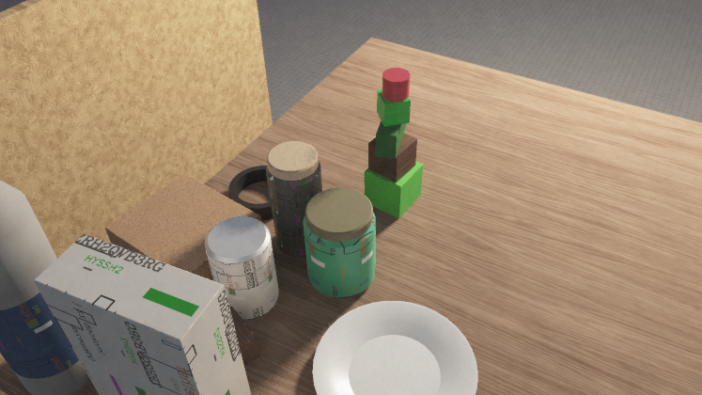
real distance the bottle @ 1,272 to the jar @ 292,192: 0.312 m
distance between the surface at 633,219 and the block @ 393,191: 0.345 m
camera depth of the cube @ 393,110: 0.764 m
